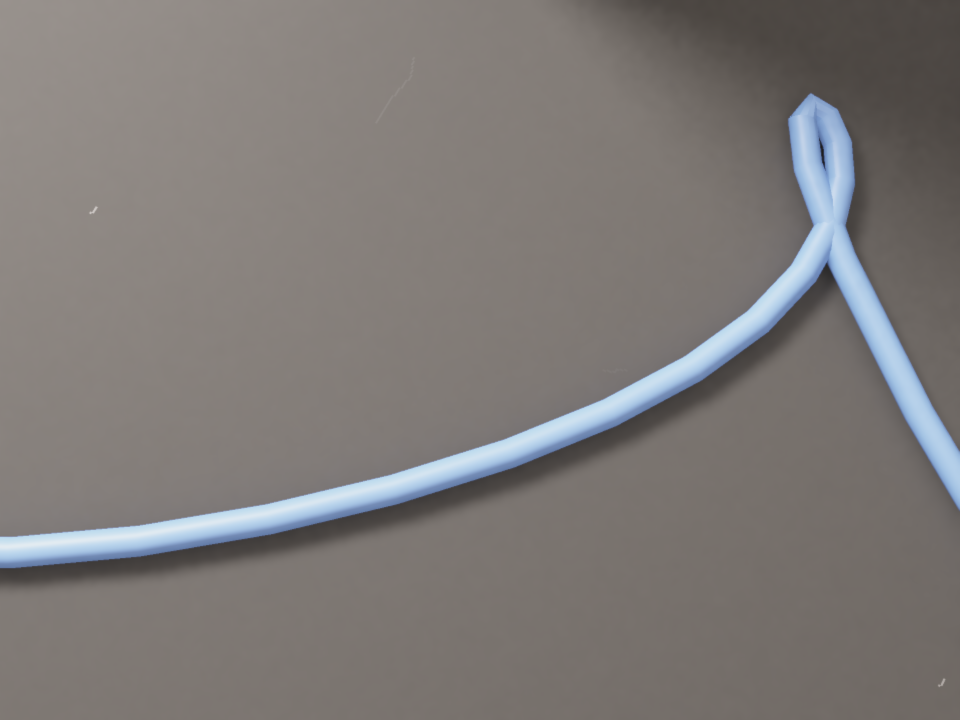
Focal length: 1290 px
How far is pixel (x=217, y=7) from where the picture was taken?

Roughly 254 mm.

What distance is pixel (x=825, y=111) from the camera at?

Roughly 252 mm.

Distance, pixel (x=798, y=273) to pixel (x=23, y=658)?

Around 157 mm.

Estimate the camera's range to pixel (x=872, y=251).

That's 253 mm.

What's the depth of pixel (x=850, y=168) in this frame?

250 mm, roughly.

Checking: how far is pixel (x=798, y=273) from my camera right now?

It's about 245 mm away.

